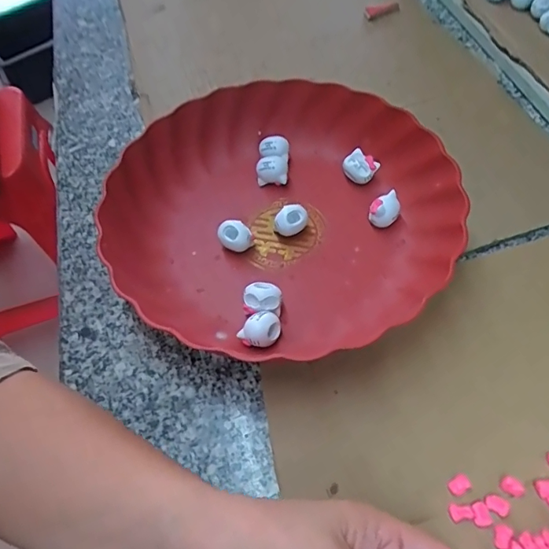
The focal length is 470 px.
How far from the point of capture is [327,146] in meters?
0.399

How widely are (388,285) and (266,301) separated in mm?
89

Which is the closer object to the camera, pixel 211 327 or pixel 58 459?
pixel 58 459

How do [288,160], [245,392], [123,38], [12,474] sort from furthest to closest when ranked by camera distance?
1. [123,38]
2. [288,160]
3. [245,392]
4. [12,474]

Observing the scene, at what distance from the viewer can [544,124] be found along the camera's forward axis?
0.424 m

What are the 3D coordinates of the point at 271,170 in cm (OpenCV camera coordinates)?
(-0.2, -8.4, 37.6)

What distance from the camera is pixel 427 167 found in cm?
34.9

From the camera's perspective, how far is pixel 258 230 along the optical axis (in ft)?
1.191

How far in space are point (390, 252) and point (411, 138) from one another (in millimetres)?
92

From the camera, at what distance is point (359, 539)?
205 millimetres

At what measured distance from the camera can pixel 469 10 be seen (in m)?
0.505

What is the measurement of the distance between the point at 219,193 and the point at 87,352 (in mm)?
163

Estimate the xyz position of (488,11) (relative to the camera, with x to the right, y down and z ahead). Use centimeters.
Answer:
(22.9, -28.2, 50.0)

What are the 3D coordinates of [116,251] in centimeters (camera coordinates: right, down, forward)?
(-11.0, -1.6, 32.3)

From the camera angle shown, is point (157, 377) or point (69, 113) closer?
point (157, 377)

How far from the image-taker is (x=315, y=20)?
62.5 centimetres

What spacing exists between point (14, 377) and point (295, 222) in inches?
8.15

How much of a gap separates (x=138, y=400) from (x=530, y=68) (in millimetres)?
449

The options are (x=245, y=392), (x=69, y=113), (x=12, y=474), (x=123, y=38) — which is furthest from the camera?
(x=123, y=38)

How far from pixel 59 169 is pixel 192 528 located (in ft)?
1.129

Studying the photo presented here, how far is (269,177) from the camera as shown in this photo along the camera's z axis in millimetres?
379

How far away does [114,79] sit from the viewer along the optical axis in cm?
52.1
